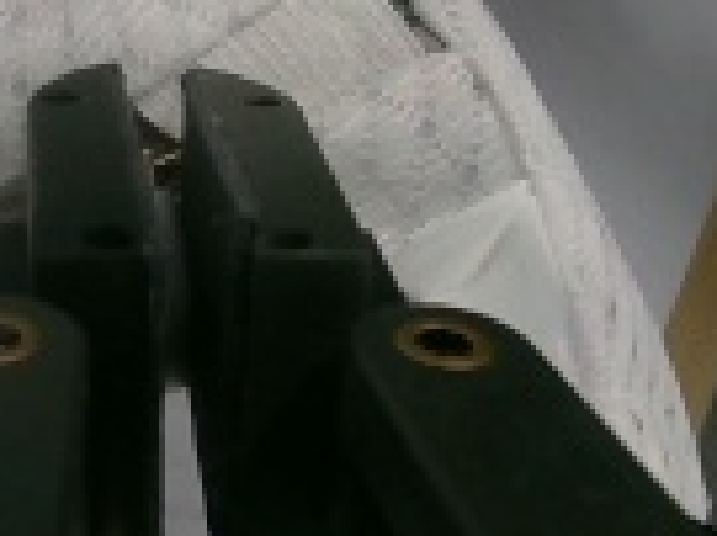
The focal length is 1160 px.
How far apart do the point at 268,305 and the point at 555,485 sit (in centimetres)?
2.4

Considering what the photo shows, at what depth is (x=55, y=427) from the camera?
0.219ft

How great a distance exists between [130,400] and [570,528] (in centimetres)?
3.5

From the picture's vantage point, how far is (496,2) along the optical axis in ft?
0.815

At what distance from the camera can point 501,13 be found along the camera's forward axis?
0.248 metres

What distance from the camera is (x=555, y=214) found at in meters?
0.165

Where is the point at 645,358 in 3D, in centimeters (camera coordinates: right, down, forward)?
(3.8, 1.2, 17.6)

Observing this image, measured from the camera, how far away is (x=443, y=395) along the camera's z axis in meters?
0.073

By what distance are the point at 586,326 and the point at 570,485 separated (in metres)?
0.102

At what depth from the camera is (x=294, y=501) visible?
89 millimetres

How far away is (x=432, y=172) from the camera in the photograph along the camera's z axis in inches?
6.04

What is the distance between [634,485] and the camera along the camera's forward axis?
68 mm

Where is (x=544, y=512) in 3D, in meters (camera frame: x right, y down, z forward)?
(0.009, 0.013, 0.064)

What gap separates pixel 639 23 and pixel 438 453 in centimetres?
23.1

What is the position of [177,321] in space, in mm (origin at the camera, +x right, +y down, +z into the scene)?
(-15, 4, 96)

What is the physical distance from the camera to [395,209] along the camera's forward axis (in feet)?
0.497
